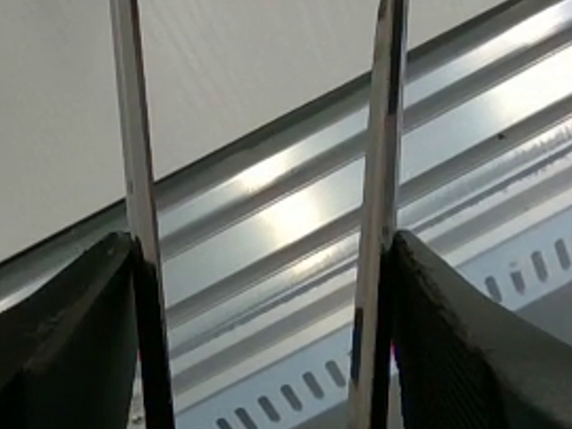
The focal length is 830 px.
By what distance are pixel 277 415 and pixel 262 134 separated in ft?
0.450

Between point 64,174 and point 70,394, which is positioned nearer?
point 70,394

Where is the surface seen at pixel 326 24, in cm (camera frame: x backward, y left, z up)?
(-28.5, -1.4, 6.7)

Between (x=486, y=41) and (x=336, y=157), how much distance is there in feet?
0.231

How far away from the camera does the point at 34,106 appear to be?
275mm

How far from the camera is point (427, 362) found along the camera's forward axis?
0.376 ft

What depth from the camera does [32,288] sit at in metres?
0.311

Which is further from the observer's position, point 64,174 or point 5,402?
point 64,174

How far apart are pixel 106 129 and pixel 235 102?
46 mm

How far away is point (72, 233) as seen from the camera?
1.005 ft

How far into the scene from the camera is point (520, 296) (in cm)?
37.5

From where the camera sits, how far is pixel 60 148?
28.5cm

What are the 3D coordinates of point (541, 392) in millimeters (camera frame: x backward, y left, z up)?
(-82, -24, -17)

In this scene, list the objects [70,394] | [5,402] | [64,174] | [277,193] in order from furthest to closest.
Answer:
[277,193]
[64,174]
[70,394]
[5,402]

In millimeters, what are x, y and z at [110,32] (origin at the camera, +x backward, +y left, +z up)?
(-267, 58, 60)

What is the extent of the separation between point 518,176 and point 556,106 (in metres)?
0.032

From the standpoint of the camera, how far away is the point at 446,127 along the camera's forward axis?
0.319 m

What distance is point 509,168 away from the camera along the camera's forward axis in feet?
1.105

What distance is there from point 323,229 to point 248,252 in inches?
1.24

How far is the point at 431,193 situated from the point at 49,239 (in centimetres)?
15.0

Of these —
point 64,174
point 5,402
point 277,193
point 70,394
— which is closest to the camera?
point 5,402

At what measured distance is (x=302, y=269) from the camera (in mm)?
337
